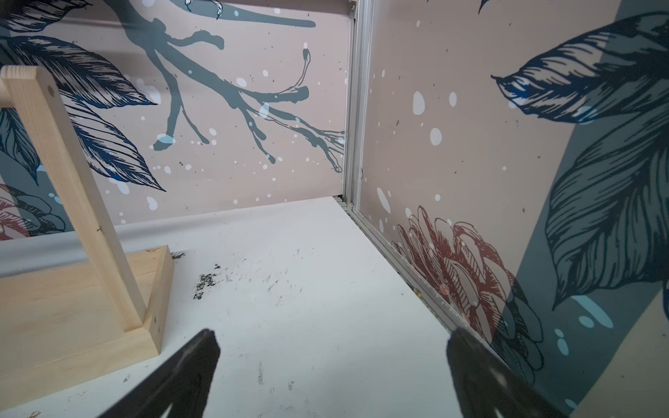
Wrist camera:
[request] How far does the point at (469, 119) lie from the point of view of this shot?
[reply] It's roughly 0.282 meters from the lens.
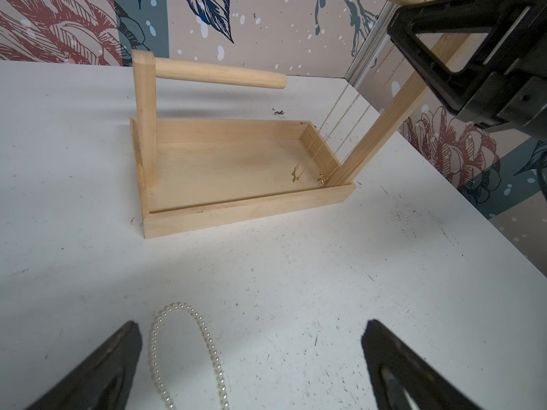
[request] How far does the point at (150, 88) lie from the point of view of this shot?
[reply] It's roughly 0.184 meters from the lens.
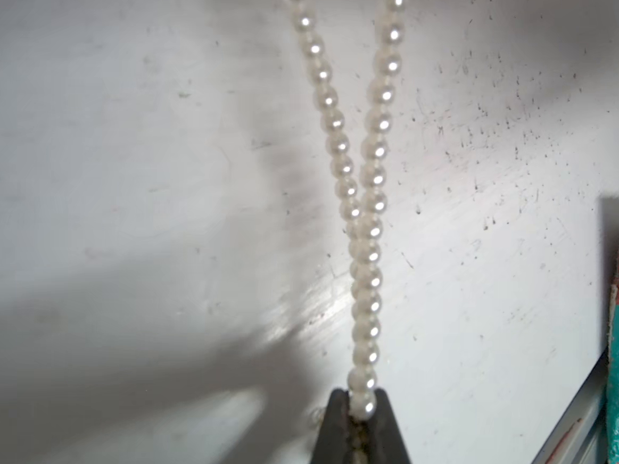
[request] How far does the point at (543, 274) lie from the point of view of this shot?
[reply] It's roughly 0.174 meters from the lens.
